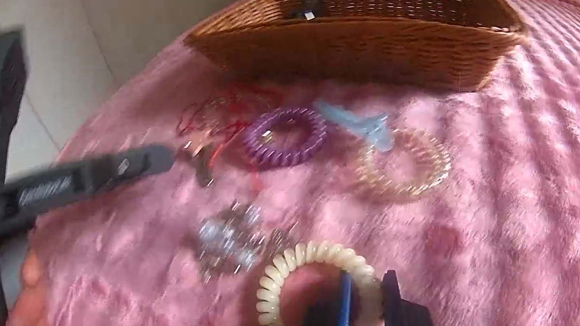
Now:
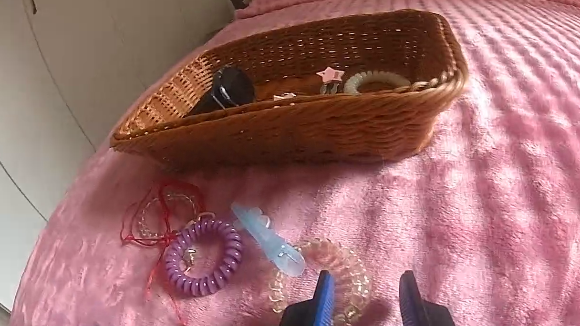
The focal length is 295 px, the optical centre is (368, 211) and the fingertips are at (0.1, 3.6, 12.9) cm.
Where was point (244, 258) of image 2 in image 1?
[329, 139]
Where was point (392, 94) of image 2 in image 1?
[476, 29]
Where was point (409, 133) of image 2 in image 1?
[479, 66]
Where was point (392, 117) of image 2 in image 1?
[475, 45]
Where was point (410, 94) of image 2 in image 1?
[490, 32]
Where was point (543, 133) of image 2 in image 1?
[574, 98]
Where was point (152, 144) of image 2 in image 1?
[235, 45]
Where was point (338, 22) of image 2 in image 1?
out of view
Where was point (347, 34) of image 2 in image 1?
out of view
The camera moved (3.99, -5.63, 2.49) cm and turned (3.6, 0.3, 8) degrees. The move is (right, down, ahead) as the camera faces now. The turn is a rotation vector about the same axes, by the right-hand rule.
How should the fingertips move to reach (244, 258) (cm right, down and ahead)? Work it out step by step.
Match in image 1: (329, 139)
Lens distortion: small
Corrected for the turn = (329, 139) rotated by (-3.6, -0.3, -8) degrees = (320, 164)
Shift in y = 164 - 258 = -94 px
Pixels from centre = 164 - 211 = -47 px
Depth = (focal length * move down - pixels from centre * move ahead) / shift = (295 * (-5.63) - (-47) * 2.49) / (-94) = (-1660.85 - (-117.03)) / (-94) = -1543.82 / (-94) = 16.4 cm
Right of the camera: about -7.4 cm
Down from the camera: about 2.8 cm
Offset = (right, down, depth) - fingertips = (-7.4, 2.8, 16.4) - (0.1, 3.6, 12.9) = (-7.5, -0.8, 3.5) cm
Between the fingers? no
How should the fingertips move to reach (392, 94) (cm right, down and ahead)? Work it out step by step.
Match in image 1: (476, 29)
Lens distortion: too large to triangulate
Estimated depth: about 12.9 cm
Right of the camera: about 1.1 cm
Down from the camera: about -5.4 cm
Offset = (right, down, depth) - fingertips = (1.1, -5.4, 12.9) - (0.1, 3.6, 12.9) = (1.0, -9.0, 0.0) cm
Between the fingers? no
